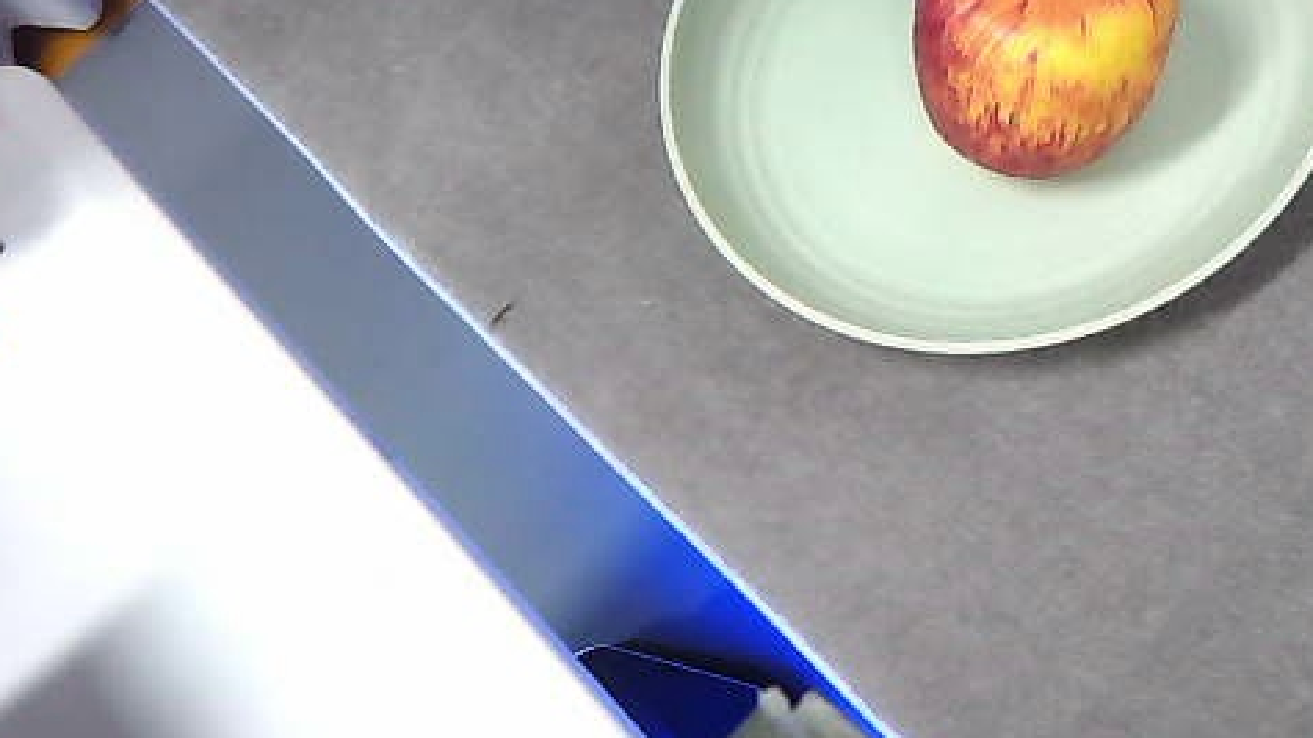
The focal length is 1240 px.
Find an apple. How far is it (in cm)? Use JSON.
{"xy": [1046, 17], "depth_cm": 31.1}
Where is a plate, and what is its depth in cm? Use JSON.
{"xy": [827, 145], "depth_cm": 39.2}
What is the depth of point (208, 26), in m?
0.463
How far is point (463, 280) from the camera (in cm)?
40.8
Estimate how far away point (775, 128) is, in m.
0.396
